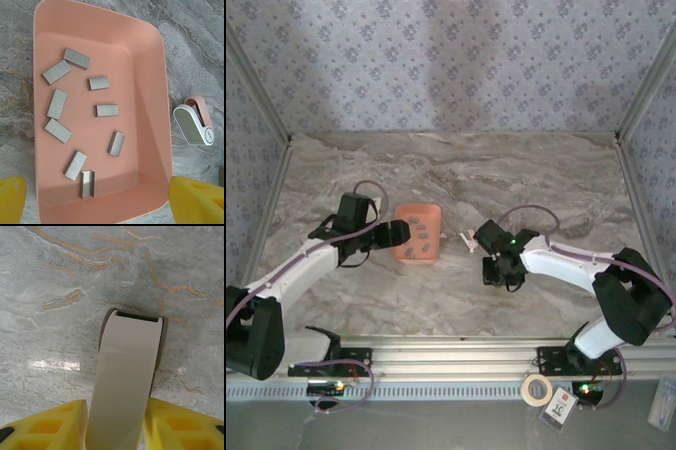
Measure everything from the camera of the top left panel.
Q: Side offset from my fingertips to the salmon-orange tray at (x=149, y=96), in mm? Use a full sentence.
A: Lining my fingers up with the salmon-orange tray at (x=149, y=96) takes a sideways move of 58 mm right.
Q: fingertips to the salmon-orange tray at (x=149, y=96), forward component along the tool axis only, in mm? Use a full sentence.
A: Along where the gripper points, the separation between its tips and the salmon-orange tray at (x=149, y=96) is 129 mm.
